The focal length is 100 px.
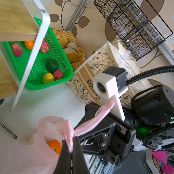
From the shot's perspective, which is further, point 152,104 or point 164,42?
point 164,42

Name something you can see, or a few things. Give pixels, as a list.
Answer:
- orange (54,146)

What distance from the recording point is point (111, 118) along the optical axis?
0.176m

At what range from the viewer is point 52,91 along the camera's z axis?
0.478m

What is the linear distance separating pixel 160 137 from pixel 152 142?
2.9cm

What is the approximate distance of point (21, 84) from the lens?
0.201 metres

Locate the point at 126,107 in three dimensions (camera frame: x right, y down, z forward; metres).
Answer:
(0.089, 0.044, 0.244)

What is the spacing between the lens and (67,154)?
6.9cm

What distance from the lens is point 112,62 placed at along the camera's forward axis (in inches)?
15.74

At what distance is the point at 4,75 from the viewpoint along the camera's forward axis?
0.221 metres

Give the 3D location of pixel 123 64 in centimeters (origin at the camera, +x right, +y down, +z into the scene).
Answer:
(18.7, -11.1, 56.0)

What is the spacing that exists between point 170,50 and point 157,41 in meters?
0.074

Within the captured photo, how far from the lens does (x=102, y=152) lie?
182mm

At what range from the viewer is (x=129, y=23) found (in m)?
0.548

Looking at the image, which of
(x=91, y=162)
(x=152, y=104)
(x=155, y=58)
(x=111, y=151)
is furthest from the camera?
(x=155, y=58)

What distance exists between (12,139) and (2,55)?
0.260 meters

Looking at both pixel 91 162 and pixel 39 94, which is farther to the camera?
pixel 91 162

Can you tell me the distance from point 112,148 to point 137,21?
61.0 centimetres
